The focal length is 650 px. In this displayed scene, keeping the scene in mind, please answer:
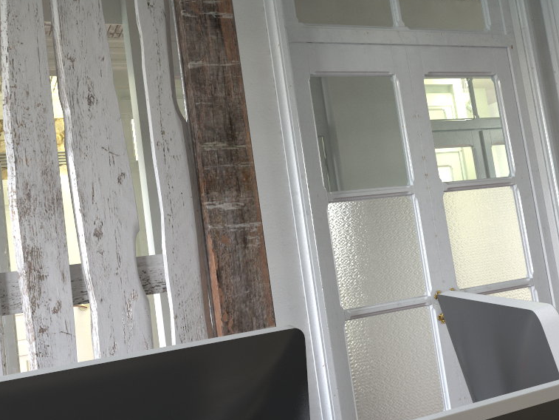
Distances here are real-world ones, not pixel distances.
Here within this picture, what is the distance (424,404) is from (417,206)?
712mm

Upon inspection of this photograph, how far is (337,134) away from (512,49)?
0.95m

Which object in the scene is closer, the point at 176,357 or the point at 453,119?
the point at 176,357

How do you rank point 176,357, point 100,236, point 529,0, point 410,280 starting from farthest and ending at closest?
point 529,0 → point 410,280 → point 100,236 → point 176,357

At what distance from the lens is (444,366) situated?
2.39 m

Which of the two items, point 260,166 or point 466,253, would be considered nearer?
point 260,166

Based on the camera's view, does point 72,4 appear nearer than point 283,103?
Yes

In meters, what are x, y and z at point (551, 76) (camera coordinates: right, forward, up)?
(1.15, 2.76, 0.56)

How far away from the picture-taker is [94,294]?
6.29 feet

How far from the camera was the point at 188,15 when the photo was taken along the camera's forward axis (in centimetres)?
211

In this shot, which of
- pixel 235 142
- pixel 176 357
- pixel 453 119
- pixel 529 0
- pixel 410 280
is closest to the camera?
pixel 176 357

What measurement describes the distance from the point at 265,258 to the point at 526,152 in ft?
4.19

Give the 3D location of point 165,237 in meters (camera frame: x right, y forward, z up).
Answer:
(-0.35, 2.03, -0.09)

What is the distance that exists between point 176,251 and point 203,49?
0.66m

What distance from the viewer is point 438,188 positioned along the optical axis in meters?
2.49

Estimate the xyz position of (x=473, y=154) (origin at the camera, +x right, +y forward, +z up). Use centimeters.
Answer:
(77, 260, 22)

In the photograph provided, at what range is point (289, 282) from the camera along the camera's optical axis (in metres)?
2.13

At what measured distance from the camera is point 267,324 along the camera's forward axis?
2.08 metres

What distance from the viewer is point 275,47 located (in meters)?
2.22

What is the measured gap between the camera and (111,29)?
167 inches

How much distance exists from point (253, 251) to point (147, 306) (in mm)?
372

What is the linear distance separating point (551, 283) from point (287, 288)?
3.91ft

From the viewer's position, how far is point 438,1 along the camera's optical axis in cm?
264
